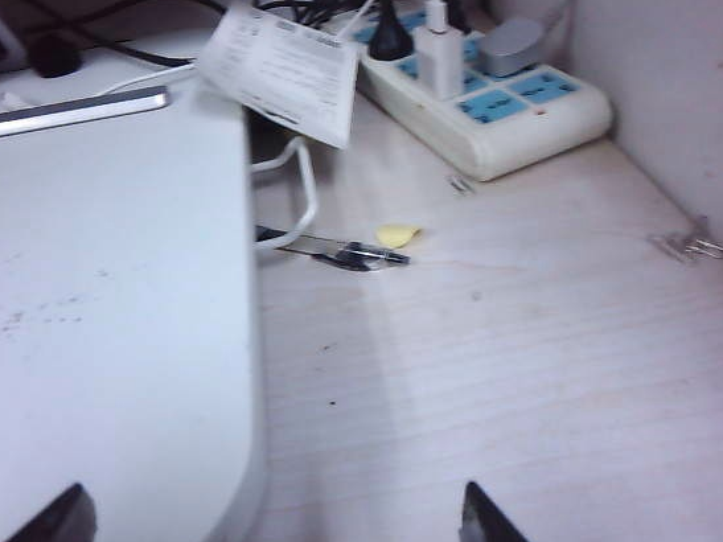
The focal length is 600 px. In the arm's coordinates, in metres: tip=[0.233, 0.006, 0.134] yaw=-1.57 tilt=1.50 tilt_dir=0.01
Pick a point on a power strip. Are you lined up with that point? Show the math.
Power strip: at (509, 122)
Where the gripper would land if lowered vertically: below the picture
Error right in the picture ≈ 0.099 m
Error up in the picture ≈ 0.297 m
Picture right, in the arm's axes = (cos(yaw), sin(yaw)) = (cos(-1.57), sin(-1.57)) = (0.001, -1.000)
Picture up, in the arm's axes = (-sin(yaw), cos(yaw)) = (1.000, 0.001)
Move = error right * picture right + error up * picture up = 0.099 * (0.001, -1.000) + 0.297 * (1.000, 0.001) = (0.297, -0.099) m
Goal = tip + move = (0.233, 0.006) + (0.297, -0.099) = (0.530, -0.093) m
Distance to move = sqrt(0.297^2 + (-0.099)^2) = 0.313 m
Lined up (within 0.02 m)? 0.313 >= 0.02, so no
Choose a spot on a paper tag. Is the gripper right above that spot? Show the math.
Paper tag: at (287, 69)
Where the gripper would land if lowered vertically: below the picture
Error right in the picture ≈ -0.039 m
Error up in the picture ≈ 0.361 m
Picture right, in the arm's axes = (cos(yaw), sin(yaw)) = (cos(-1.57), sin(-1.57)) = (0.001, -1.000)
Picture up, in the arm's axes = (-sin(yaw), cos(yaw)) = (1.000, 0.001)
Move = error right * picture right + error up * picture up = -0.039 * (0.001, -1.000) + 0.361 * (1.000, 0.001) = (0.361, 0.039) m
Goal = tip + move = (0.233, 0.006) + (0.361, 0.039) = (0.594, 0.045) m
Distance to move = sqrt(0.361^2 + 0.039^2) = 0.363 m
Lined up (within 0.02 m)? 0.363 >= 0.02, so no
